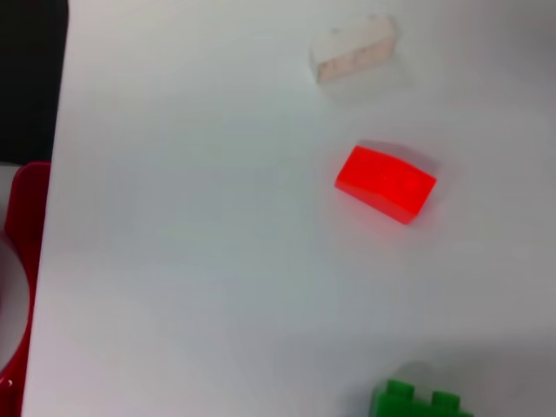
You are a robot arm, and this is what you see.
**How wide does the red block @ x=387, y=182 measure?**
about 0.020 meters

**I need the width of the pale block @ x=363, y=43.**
about 0.018 meters

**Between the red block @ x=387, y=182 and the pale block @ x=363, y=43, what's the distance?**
about 0.055 meters

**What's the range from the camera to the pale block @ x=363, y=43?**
about 0.200 meters

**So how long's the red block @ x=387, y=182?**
about 0.031 meters

